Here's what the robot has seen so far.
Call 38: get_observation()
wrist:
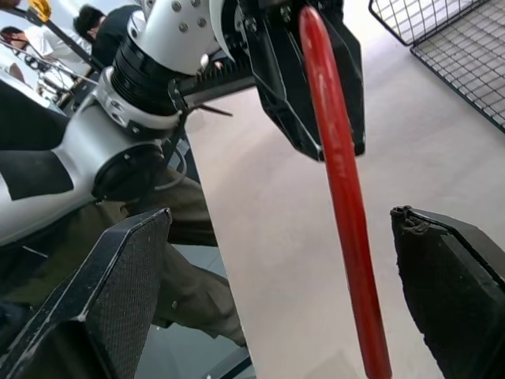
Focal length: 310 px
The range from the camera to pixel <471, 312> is 6 centimetres.
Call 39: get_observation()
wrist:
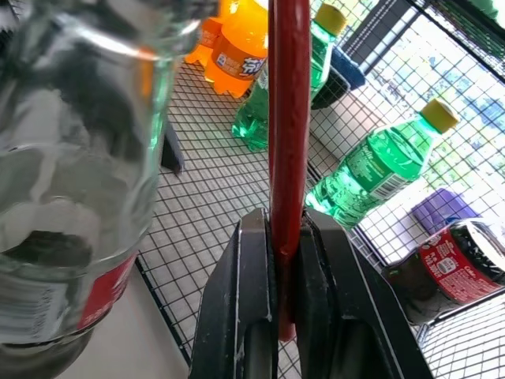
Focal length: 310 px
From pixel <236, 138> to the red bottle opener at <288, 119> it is 29 centimetres.
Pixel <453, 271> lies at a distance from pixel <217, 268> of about 27 centimetres.
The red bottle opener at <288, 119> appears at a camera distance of 6 centimetres.
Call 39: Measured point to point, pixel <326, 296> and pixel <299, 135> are 3 centimetres apart.
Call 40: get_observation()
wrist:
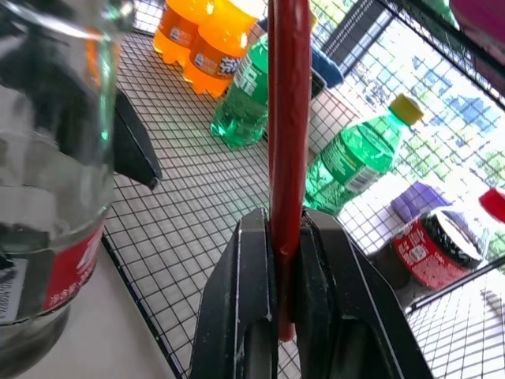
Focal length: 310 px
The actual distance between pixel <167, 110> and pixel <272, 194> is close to 29 centimetres.
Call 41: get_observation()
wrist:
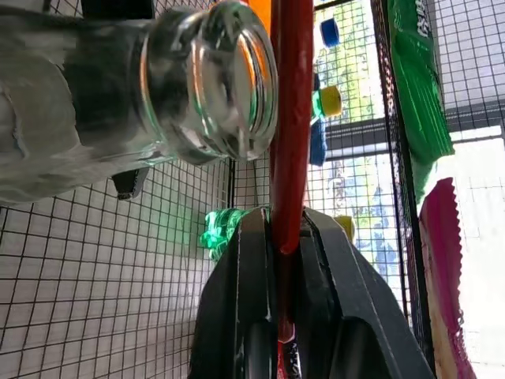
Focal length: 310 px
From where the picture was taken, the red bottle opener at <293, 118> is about 6 centimetres away.
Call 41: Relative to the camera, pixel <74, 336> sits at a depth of 24 centimetres.
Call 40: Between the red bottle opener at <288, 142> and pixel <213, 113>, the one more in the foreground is the red bottle opener at <288, 142>.
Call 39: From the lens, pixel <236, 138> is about 35 centimetres away.
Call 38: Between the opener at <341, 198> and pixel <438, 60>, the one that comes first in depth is the opener at <341, 198>.
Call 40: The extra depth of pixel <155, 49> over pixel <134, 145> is 25 centimetres.
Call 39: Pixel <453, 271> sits 26 centimetres from the camera.
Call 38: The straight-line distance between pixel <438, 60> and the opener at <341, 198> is 30 centimetres.
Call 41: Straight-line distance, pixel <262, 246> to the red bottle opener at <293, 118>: 3 centimetres.
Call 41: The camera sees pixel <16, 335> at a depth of 20 centimetres.
